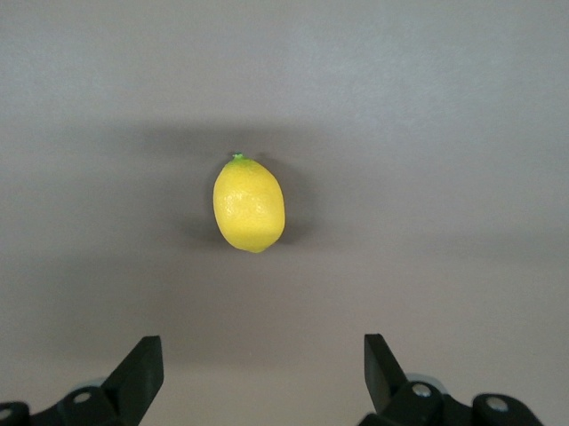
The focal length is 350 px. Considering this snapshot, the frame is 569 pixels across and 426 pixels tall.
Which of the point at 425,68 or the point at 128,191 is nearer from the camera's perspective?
the point at 425,68

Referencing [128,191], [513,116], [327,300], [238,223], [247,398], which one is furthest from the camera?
[247,398]

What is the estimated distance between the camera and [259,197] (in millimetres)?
294

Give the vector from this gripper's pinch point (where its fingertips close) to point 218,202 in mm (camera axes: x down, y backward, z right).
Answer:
(-70, -137, -49)

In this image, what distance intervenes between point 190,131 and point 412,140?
0.214 metres

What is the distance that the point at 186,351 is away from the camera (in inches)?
16.09

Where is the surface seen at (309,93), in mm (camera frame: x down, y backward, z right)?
(-113, -321, 22)

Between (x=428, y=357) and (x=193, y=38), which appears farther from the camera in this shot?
(x=428, y=357)

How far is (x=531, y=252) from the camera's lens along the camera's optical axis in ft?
1.163

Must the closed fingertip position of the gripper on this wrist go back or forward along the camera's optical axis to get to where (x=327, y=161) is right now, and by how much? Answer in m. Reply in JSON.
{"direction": "forward", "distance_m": 0.175}

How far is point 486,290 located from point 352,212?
172 millimetres

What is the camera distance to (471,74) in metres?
0.308

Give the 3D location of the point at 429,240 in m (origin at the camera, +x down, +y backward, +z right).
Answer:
(0.027, -0.356, 0.149)

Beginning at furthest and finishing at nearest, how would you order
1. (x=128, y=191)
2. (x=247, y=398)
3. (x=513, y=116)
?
(x=247, y=398) → (x=128, y=191) → (x=513, y=116)

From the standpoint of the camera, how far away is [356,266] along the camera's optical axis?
1.208 ft

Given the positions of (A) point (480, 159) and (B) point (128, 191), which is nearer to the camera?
(A) point (480, 159)

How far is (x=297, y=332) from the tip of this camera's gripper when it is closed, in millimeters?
244

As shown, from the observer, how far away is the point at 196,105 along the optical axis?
328 mm

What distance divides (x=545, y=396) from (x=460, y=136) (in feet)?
1.097

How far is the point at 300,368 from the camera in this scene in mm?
409

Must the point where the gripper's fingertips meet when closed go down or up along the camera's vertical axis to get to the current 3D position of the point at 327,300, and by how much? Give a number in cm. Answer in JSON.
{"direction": "down", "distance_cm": 3.6}

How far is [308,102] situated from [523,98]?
0.196 meters

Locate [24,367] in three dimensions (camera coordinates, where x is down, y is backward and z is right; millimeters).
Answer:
(192, -426, -328)

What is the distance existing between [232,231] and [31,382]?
36.5 centimetres

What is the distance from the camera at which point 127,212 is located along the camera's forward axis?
14.27 inches

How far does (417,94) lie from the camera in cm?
31.5

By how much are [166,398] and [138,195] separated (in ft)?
0.861
